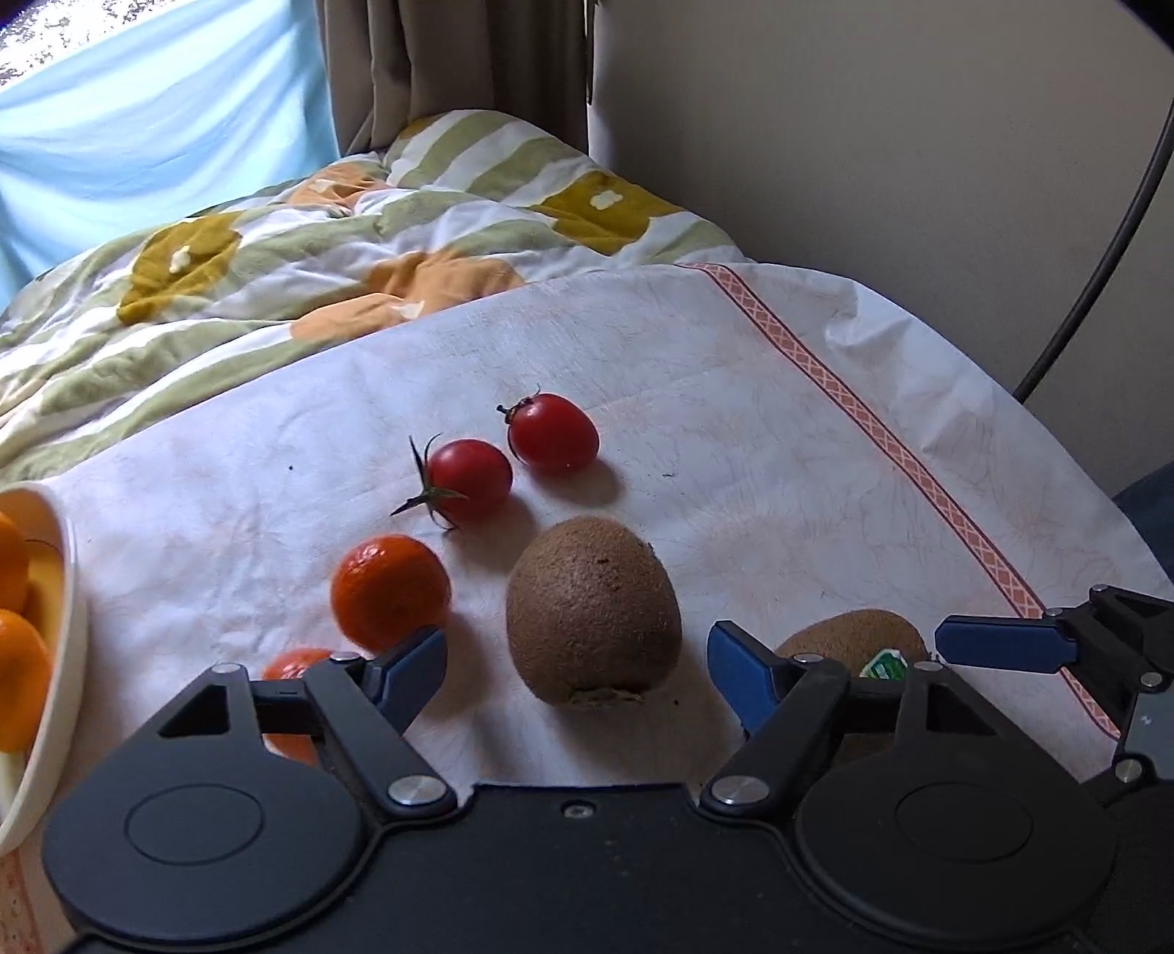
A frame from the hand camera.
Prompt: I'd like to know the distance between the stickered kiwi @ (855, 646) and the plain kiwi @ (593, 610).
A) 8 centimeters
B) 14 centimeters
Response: A

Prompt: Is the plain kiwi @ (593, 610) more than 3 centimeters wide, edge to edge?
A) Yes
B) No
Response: A

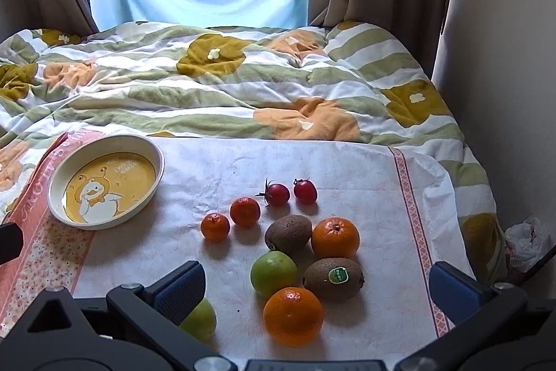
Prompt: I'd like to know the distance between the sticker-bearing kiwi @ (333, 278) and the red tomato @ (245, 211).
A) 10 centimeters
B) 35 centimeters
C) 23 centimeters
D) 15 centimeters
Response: D

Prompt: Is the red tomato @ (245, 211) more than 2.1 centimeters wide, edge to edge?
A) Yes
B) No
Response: A

